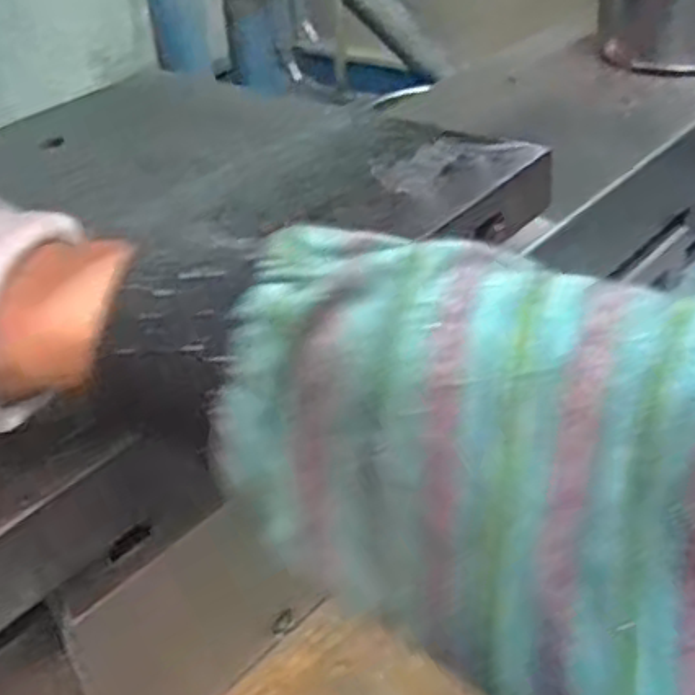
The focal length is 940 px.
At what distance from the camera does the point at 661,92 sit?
755 mm

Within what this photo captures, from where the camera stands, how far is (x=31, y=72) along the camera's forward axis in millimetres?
975

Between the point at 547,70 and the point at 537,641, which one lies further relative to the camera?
the point at 547,70

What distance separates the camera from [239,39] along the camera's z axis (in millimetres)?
1045

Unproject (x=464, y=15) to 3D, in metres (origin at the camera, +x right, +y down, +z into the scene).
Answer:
(0.128, -0.365, 1.031)

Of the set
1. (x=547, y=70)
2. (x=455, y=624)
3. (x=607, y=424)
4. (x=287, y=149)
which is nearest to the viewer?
(x=607, y=424)

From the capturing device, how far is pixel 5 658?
34.0cm

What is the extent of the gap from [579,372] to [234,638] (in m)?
0.241

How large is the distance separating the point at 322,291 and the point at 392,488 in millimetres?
57

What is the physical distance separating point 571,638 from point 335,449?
7.7 centimetres

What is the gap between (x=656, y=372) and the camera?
226 millimetres

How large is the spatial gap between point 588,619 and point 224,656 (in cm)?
21.9

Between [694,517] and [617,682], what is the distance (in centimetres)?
4.5

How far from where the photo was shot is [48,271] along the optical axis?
267 mm

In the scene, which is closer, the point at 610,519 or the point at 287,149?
the point at 610,519

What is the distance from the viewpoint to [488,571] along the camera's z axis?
0.808ft

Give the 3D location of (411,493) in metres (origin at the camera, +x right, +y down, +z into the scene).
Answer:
(0.017, 0.039, 0.251)

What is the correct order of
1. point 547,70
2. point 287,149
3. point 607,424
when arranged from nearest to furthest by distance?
1. point 607,424
2. point 287,149
3. point 547,70

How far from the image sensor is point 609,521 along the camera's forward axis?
231 millimetres

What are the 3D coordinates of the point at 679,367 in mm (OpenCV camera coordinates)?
(79, 5, 226)

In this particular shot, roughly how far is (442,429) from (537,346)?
3.2cm

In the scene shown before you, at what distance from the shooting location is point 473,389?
236mm
